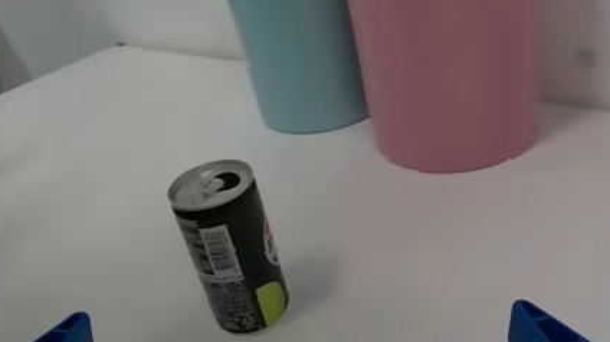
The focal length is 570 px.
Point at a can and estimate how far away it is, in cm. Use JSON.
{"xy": [223, 219], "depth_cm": 32.4}
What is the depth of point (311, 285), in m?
0.397
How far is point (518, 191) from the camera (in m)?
0.441
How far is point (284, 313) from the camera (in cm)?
37.8
